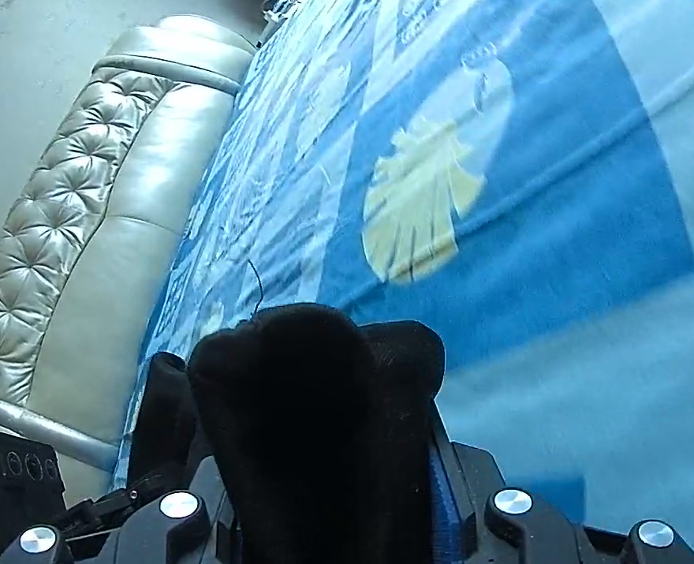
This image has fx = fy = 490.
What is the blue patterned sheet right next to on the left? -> It is next to a shiny cream headboard with a tufted section.
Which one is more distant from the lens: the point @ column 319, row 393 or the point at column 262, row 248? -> the point at column 262, row 248
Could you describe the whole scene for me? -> The view looks over a bed covered with a blue patterned sheet that has pale and yellow leaf-like shapes on it. A shiny cream headboard with a tufted section runs along the left side. In front, at the bottom, are dark fabric-covered shapes and black gripper parts with round silver fasteners.
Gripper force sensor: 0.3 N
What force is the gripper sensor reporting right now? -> The gripper force sensor reads 0.3 N.
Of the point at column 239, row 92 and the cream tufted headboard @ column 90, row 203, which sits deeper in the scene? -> the point at column 239, row 92
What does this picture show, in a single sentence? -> It shows a gripper with dark fabric shapes in front of it, above a blue patterned bed sheet beside a cream tufted headboard.
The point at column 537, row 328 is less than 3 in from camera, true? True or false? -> false
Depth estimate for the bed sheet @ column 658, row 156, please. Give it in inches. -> roughly 5.0 in
